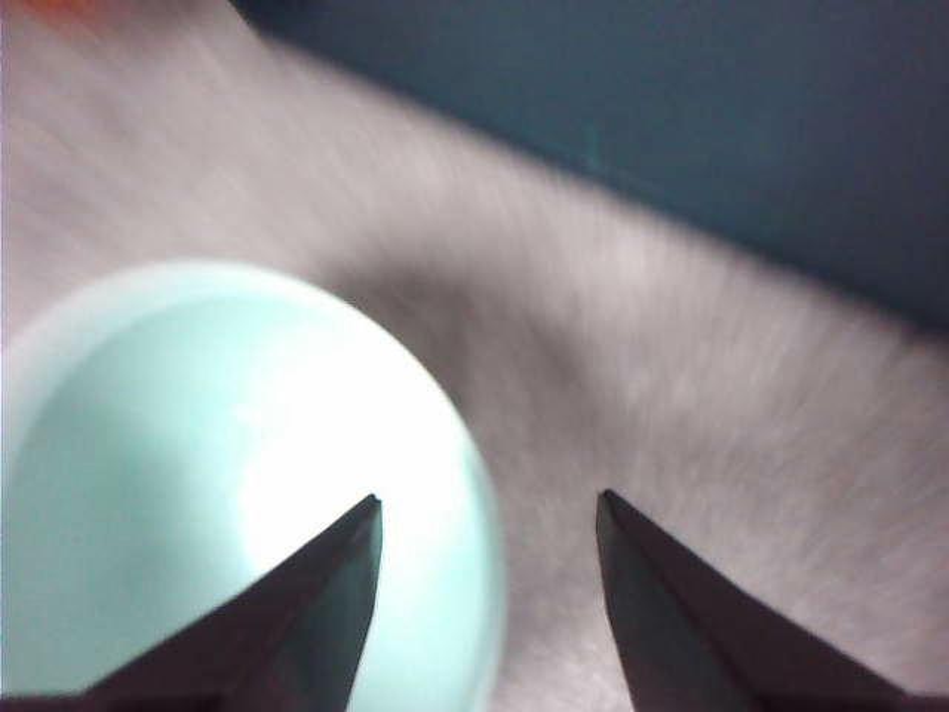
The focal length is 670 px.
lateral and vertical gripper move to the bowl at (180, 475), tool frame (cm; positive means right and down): (-8.1, 2.1)
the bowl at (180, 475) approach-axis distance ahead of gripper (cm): 4.8
